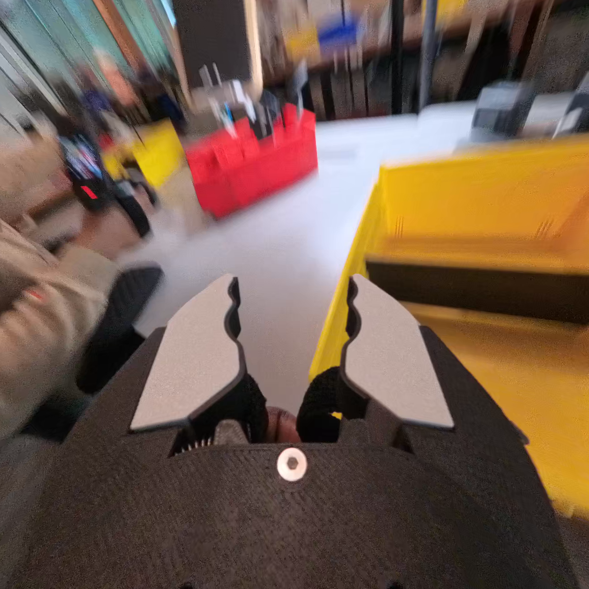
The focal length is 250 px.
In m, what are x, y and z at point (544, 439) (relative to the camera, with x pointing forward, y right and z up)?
(0.187, 0.189, -0.109)

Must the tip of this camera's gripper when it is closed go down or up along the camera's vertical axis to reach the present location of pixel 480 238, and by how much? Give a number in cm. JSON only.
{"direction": "up", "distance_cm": 6.2}

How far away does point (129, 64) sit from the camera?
12.324ft

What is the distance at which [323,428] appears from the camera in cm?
11.1

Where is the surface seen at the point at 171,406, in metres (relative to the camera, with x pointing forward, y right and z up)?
(0.064, -0.032, -0.029)

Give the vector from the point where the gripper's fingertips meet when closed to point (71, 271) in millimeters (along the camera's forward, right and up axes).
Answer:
(193, -302, 21)

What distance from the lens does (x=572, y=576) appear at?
0.040m

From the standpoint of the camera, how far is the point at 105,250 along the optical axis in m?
0.369

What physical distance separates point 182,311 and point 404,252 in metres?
0.316

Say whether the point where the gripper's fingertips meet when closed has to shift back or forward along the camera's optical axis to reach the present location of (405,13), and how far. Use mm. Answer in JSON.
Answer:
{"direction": "forward", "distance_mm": 1349}

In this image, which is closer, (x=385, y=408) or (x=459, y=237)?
(x=385, y=408)

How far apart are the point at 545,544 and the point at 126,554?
7.0 centimetres

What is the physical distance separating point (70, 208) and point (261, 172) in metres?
0.920

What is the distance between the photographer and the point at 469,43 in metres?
1.577

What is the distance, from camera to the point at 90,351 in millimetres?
409

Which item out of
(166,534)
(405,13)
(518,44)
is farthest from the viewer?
(405,13)

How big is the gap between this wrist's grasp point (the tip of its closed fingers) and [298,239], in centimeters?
31.4

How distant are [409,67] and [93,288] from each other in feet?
6.869

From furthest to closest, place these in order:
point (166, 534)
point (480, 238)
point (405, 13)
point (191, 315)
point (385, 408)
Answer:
point (405, 13) > point (480, 238) > point (191, 315) > point (385, 408) > point (166, 534)

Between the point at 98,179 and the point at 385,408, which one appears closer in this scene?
the point at 385,408

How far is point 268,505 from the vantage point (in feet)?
0.144

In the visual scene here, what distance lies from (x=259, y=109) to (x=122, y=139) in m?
0.959

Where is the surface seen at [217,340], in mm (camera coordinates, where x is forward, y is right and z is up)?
(84, -26, -16)

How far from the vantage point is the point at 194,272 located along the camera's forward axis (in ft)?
1.533

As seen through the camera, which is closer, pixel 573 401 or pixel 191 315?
pixel 191 315

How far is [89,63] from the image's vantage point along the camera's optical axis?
3594mm

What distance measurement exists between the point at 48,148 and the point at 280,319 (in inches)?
25.78
